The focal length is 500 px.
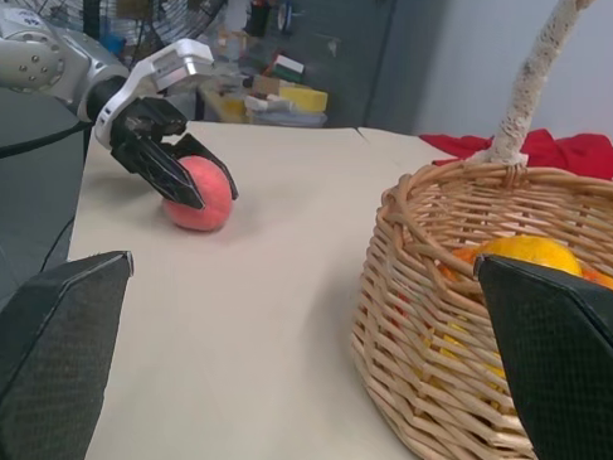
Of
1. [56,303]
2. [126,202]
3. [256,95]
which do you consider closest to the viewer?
[56,303]

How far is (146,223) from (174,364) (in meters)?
0.193

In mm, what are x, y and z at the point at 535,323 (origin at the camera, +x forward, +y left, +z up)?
(84, -37, -15)

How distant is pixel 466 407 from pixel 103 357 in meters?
0.175

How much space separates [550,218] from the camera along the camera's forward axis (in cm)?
34.7

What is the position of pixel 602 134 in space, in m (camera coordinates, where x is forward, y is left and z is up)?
(0.805, -0.455, 0.147)

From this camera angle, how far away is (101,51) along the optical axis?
16.42 inches

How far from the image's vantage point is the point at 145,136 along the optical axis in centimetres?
38.1

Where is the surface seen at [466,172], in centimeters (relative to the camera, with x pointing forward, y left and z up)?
(32.8, -10.2, 3.7)

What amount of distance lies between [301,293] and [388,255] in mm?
126

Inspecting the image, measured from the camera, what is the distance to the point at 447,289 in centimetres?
20.6

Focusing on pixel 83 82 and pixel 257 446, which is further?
pixel 83 82

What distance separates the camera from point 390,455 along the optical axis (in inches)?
9.42

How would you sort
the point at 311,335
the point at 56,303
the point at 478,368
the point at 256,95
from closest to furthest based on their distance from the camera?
1. the point at 56,303
2. the point at 478,368
3. the point at 311,335
4. the point at 256,95

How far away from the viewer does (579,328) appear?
72 mm

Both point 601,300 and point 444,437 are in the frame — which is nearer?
point 601,300

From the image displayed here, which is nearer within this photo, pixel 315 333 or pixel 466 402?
pixel 466 402

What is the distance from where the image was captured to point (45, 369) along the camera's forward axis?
0.060 m

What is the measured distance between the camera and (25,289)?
0.226 feet

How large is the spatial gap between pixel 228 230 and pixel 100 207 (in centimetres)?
12.4

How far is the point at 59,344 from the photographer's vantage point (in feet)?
0.212

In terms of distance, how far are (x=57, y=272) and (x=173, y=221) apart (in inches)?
14.74
